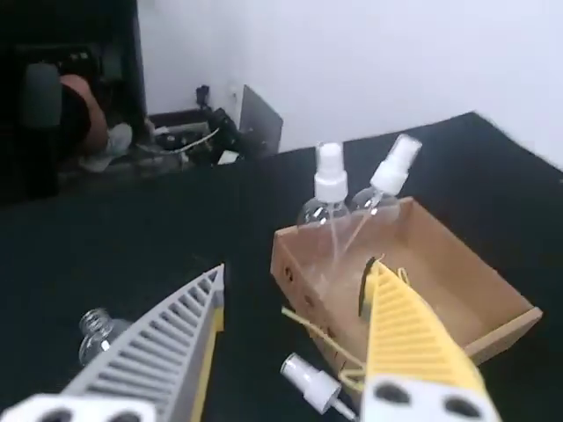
please estimate depth for the uncapped bottle at x=98, y=330 Answer: 269 mm
please estimate depth for the spot at x=223, y=252 Answer: 373 mm
please estimate depth for the spot at x=27, y=220 Answer: 372 mm
please estimate depth for the spot at x=255, y=308 Answer: 335 mm
please estimate depth for the spot at x=278, y=170 Answer: 474 mm
